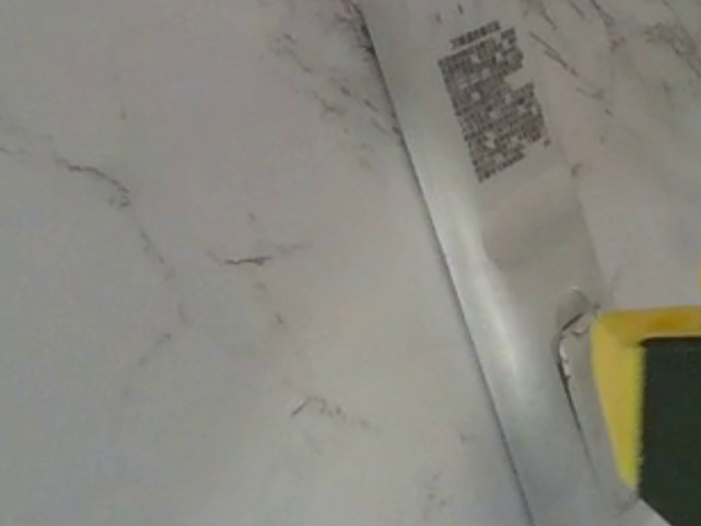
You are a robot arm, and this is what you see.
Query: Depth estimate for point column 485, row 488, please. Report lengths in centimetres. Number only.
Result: 26.7
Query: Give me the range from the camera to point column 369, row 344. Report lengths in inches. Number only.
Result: 9.4
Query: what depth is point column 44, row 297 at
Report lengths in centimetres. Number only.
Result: 18.5
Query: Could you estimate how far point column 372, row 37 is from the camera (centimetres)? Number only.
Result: 23.4
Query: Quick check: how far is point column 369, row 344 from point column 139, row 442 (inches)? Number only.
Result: 2.6
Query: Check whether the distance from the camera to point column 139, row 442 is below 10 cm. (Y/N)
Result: N
